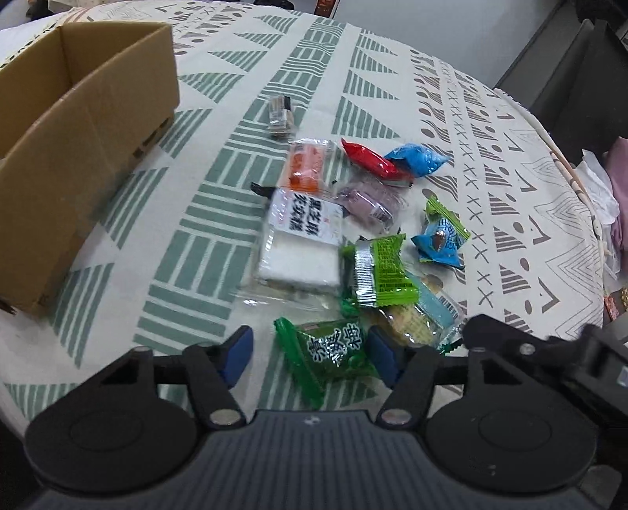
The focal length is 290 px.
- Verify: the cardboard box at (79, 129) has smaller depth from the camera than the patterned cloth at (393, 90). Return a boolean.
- True
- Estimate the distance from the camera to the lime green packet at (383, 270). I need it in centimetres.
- 16.1 cm
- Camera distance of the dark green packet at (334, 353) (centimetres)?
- 14.7 cm
